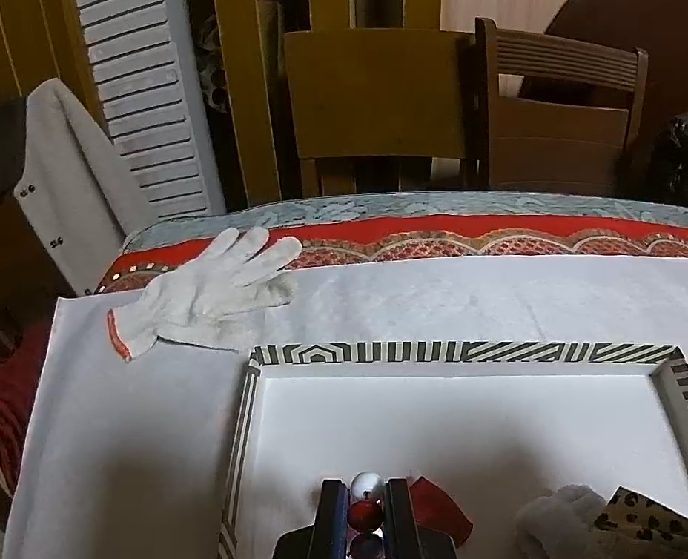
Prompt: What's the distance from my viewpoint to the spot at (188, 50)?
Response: 895 mm

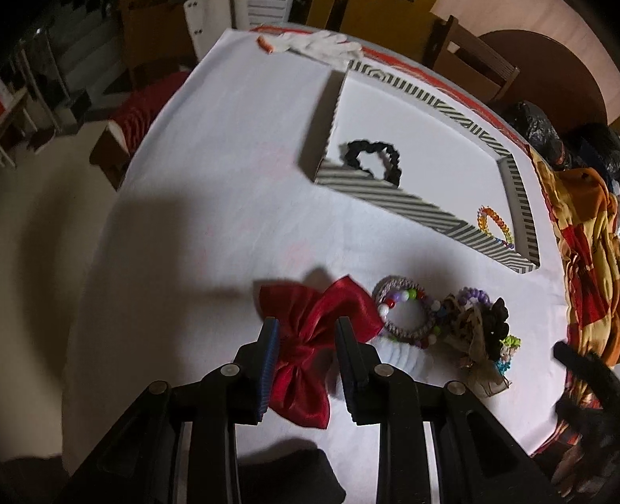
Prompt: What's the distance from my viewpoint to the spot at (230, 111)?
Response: 230 mm

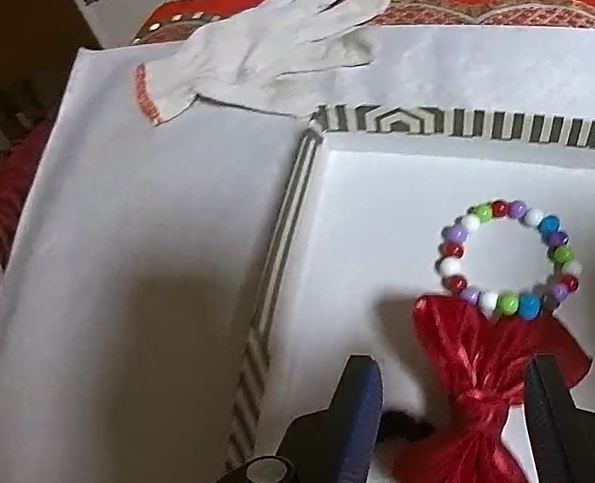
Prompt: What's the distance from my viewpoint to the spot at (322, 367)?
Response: 236 mm

